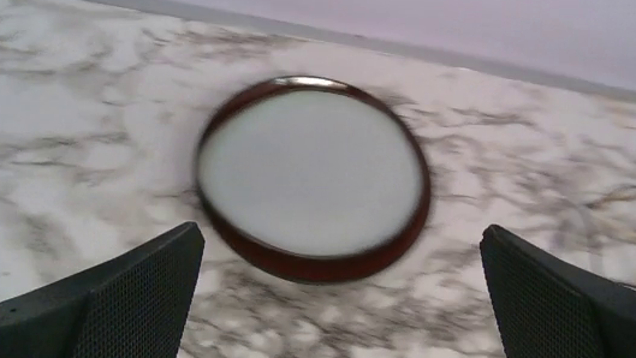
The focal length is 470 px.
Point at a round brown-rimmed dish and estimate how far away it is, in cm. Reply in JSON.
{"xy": [303, 268], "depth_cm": 34.8}
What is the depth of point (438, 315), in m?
0.381
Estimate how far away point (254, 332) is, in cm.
34.1
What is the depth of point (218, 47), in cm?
47.7
